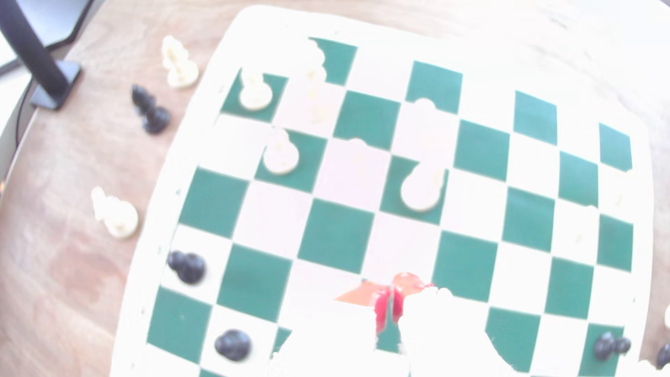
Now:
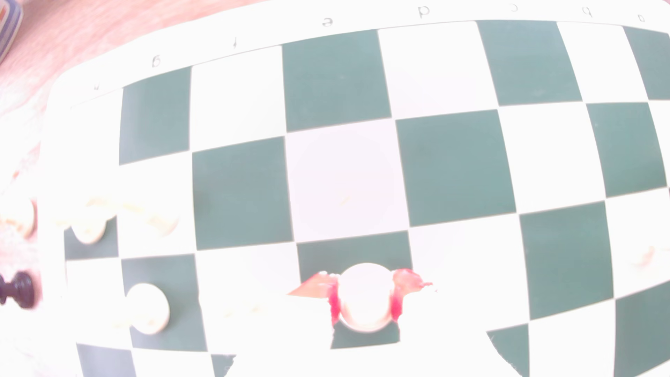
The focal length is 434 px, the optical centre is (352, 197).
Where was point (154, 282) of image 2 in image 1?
[293, 144]
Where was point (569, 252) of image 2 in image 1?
[529, 215]
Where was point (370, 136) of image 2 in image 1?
[445, 120]
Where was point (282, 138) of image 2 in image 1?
[400, 103]
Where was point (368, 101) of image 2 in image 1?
[449, 105]
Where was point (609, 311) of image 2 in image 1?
[546, 260]
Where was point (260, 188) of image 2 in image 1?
[381, 121]
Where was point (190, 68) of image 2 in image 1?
[355, 49]
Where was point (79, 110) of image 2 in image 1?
[267, 34]
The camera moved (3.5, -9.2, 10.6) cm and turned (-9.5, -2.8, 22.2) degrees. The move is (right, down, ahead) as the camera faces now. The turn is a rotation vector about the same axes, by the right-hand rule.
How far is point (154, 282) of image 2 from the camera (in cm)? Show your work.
Match in image 1: (293, 144)
Lens distortion: too large to triangulate
Depth by eye ≈ 14.5 cm
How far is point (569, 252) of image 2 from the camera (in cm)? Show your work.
Match in image 1: (529, 215)
Lens distortion: too large to triangulate
Depth by eye ≈ 13.1 cm
